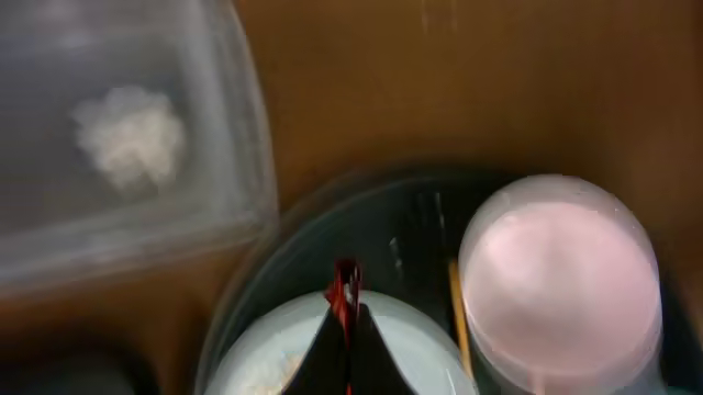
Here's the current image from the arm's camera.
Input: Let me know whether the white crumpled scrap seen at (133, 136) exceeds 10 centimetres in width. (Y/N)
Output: N
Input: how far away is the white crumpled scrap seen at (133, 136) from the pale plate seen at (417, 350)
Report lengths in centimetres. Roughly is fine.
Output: approx. 26 centimetres
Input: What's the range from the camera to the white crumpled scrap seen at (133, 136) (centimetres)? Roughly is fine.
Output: approx. 26 centimetres
